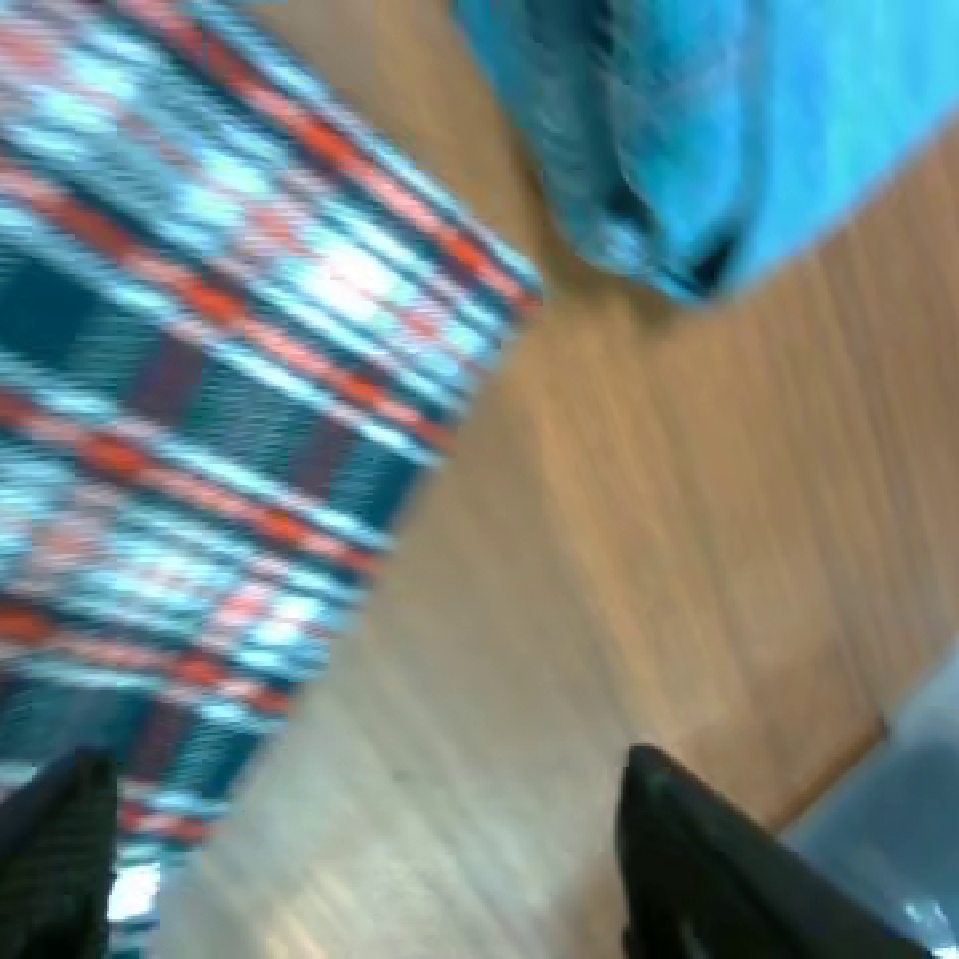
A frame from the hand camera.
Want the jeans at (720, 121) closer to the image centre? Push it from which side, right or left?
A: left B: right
B: right
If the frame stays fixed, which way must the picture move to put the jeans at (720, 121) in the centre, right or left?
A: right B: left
B: left
